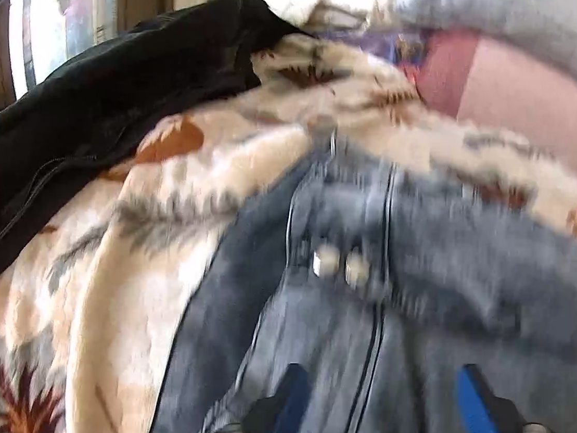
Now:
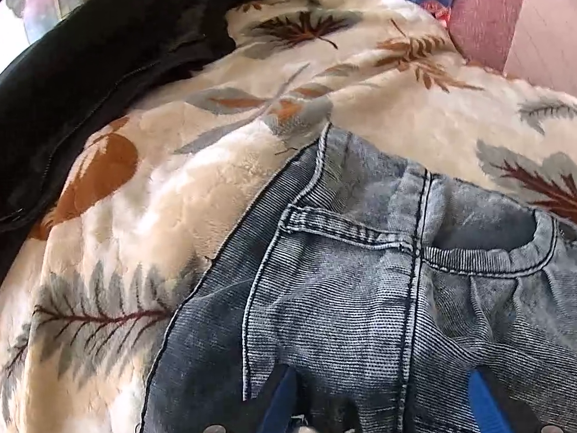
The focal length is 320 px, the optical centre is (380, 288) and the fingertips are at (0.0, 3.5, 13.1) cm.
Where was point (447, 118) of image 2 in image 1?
[411, 143]
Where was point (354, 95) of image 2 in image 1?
[349, 122]
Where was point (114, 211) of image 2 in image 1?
[188, 164]
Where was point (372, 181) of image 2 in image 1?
[364, 164]
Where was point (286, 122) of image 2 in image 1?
[311, 129]
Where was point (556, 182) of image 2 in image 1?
[486, 182]
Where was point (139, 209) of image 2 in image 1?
[208, 166]
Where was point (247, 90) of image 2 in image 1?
[275, 114]
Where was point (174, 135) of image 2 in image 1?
[228, 131]
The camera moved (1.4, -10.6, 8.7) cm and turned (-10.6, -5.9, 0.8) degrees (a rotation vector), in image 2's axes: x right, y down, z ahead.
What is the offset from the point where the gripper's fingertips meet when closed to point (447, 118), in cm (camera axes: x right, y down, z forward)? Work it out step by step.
In image 1: (411, 143)
Lens distortion: significant, but it mostly cancels in the depth
Corrected for the turn = (411, 143) rotated by (10.6, 5.9, -0.8) degrees = (448, 60)
Disparity in y = 60 - 118 = -58 px
Pixels from centre = 60 - 288 = -228 px
Depth = (focal length * move down - pixels from centre * move ahead) / disparity = (320 * (-10.6) - (-228) * 8.7) / (-58) = (-3392 - (-1983.6)) / (-58) = -1408.4 / (-58) = 24.3 cm
Right of the camera ~ 5.7 cm
Down from the camera ~ -14.6 cm
From the fingertips = (right, down, depth) - fingertips = (5.7, -14.6, 24.3) - (0.0, 3.5, 13.1) = (5.7, -18.1, 11.2) cm
Between the fingers? no
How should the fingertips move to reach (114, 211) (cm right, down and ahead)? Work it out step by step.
In image 1: (188, 164)
Lens distortion: too large to triangulate
Estimated depth ~ 14.8 cm
Right of the camera ~ -17.1 cm
Down from the camera ~ -5.0 cm
From the fingertips = (right, down, depth) - fingertips = (-17.1, -5.0, 14.8) - (0.0, 3.5, 13.1) = (-17.1, -8.5, 1.7) cm
Between the fingers? no
